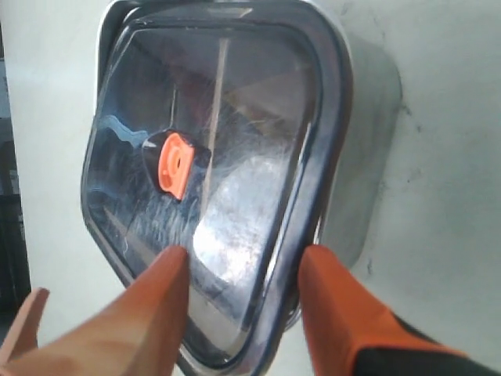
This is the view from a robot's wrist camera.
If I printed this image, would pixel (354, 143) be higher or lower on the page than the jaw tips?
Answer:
Higher.
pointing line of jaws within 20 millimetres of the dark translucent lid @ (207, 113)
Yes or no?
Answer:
No.
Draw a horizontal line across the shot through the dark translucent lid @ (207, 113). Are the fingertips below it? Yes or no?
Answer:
Yes.
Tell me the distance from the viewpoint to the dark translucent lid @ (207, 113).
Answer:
168 millimetres.
